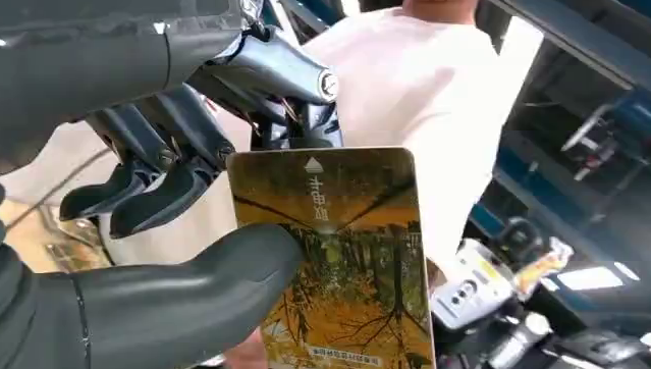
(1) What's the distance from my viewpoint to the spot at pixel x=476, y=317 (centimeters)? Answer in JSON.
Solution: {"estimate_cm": 182}
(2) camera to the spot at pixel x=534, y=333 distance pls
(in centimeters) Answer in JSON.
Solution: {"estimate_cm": 180}
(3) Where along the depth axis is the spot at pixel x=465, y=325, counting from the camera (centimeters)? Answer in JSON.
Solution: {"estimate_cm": 183}
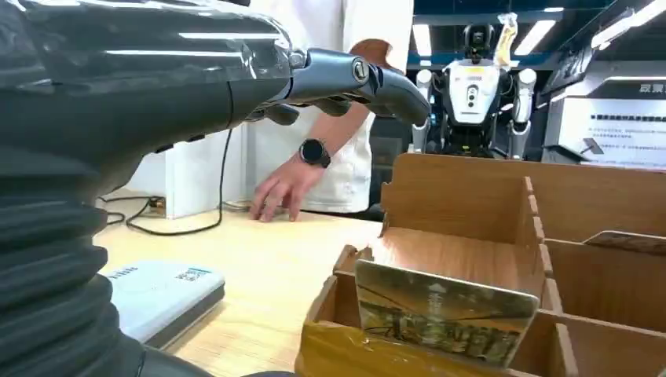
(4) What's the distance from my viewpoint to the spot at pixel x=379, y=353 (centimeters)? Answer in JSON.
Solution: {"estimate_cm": 13}
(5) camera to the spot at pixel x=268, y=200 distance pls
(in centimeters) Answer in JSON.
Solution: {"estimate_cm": 58}
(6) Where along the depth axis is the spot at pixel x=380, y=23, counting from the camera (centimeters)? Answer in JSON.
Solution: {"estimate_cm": 62}
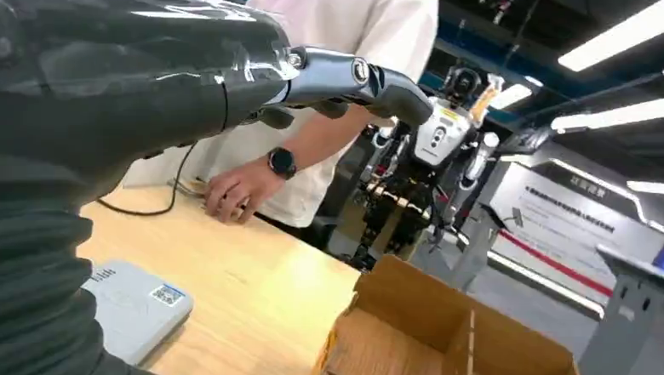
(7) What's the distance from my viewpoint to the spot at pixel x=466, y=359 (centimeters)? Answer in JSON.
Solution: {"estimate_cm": 28}
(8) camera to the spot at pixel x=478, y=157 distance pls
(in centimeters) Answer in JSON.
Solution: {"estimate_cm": 203}
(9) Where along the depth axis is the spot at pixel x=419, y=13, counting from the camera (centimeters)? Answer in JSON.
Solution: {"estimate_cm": 71}
